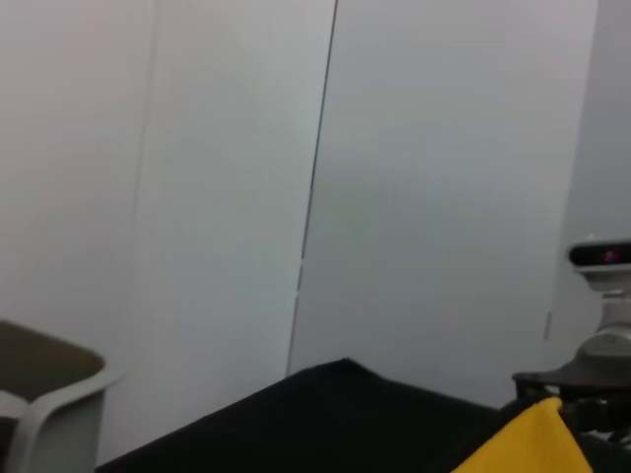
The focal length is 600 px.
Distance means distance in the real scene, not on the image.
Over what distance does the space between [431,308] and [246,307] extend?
26.9 centimetres

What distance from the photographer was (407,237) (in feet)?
2.883

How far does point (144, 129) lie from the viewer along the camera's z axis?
59.4 centimetres

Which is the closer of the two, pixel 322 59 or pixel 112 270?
pixel 112 270

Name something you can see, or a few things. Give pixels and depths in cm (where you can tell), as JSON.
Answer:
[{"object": "towel", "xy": [527, 444]}, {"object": "tablecloth", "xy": [325, 415], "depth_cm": 78.0}]

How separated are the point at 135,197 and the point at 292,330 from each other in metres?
0.405

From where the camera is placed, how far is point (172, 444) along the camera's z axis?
0.643 m

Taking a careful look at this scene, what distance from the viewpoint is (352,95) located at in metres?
0.902

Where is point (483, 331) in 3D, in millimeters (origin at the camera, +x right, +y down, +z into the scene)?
(246, 131, 852)

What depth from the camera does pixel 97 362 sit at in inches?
11.29

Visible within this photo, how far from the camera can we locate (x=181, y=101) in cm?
63.6

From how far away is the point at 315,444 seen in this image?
69.0 cm

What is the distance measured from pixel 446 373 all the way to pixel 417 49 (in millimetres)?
472

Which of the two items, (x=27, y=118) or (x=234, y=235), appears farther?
(x=234, y=235)

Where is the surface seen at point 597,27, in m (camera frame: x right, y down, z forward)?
(0.392, -0.289, 0.823)

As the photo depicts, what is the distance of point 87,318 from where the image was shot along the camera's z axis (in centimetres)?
56.6

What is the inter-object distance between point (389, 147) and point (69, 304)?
0.517m

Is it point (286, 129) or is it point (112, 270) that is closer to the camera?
point (112, 270)
